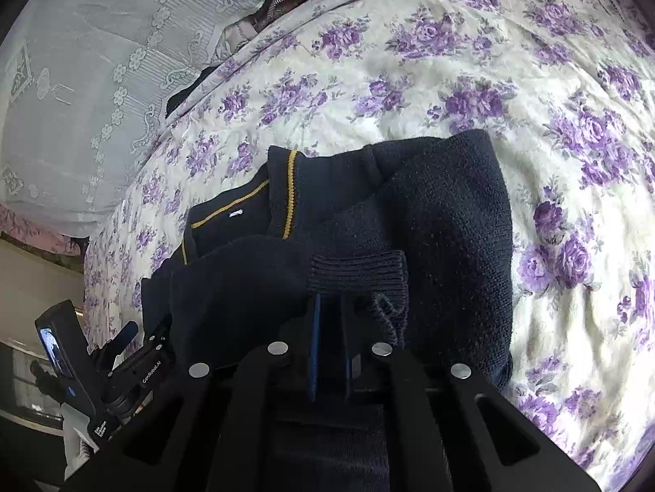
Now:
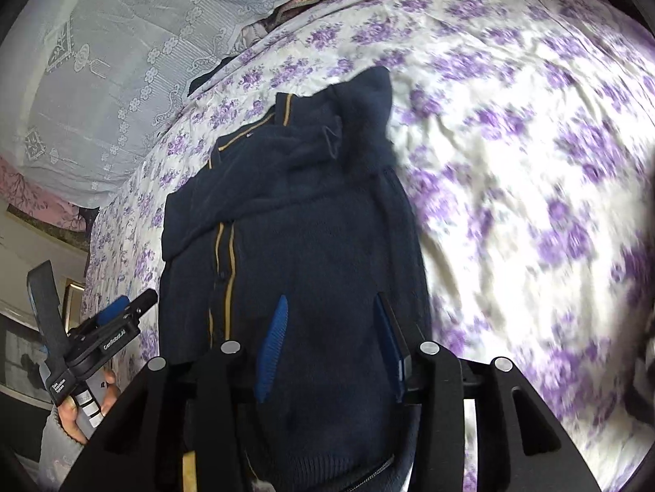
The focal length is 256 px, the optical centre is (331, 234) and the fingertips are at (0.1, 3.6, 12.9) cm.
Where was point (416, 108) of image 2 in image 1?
[549, 252]
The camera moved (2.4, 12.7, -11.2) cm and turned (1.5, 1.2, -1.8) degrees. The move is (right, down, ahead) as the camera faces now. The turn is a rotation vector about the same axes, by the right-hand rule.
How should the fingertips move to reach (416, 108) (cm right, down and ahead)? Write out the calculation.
In image 1: (549, 252)
Lens distortion: too large to triangulate
Depth ≈ 20.1 cm
Right of the camera ≈ 7.7 cm
Down from the camera ≈ -11.4 cm
Offset = (right, down, depth) - fingertips = (7.7, -11.4, 20.1) - (0.1, 3.6, 12.9) = (7.6, -15.0, 7.2) cm
Would the fingertips close on that exact spot? no
